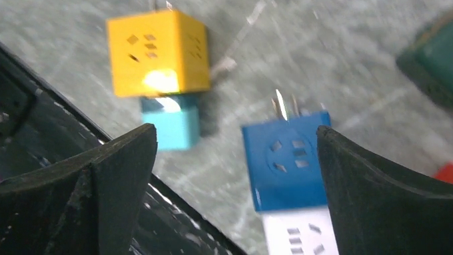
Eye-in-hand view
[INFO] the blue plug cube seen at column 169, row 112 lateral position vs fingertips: Left 5.5 cm.
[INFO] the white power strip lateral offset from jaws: Right 4.0 cm.
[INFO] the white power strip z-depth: 19.0 cm.
